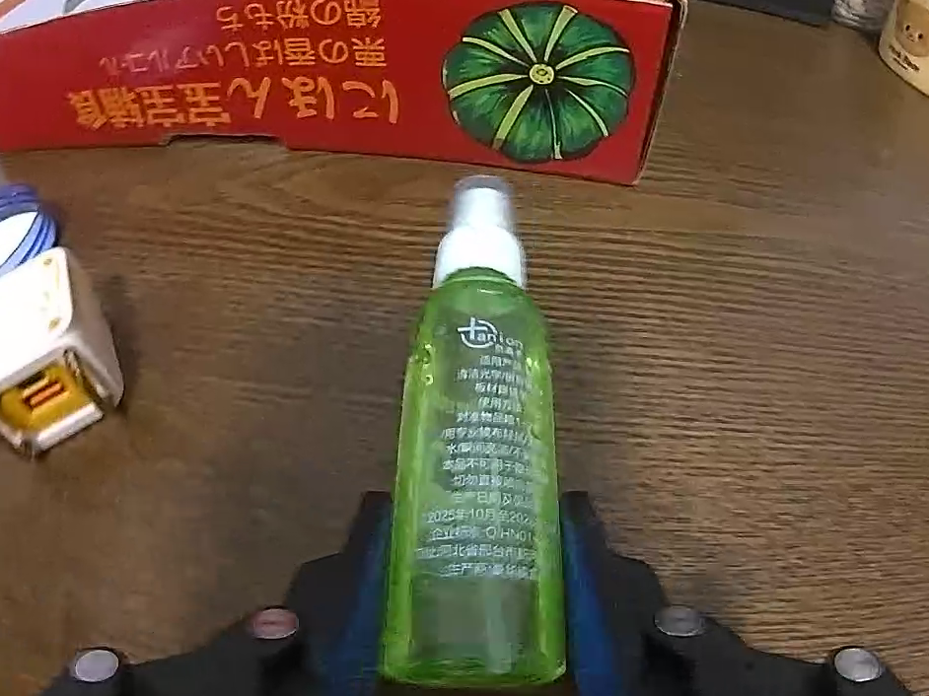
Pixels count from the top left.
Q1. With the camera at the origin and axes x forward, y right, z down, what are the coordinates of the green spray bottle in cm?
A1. (9.7, 0.0, 3.0)

